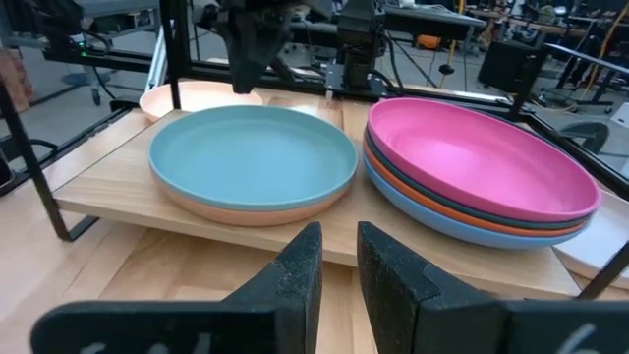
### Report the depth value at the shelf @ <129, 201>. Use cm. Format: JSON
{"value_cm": 24.3}

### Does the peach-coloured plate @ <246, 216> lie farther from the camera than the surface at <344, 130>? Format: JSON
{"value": false}

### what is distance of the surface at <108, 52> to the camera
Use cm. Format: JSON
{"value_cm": 62.3}

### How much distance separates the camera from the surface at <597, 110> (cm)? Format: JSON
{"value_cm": 298.0}

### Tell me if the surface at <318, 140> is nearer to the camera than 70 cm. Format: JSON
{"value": true}

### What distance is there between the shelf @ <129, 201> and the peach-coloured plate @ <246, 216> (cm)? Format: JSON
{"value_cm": 9.6}

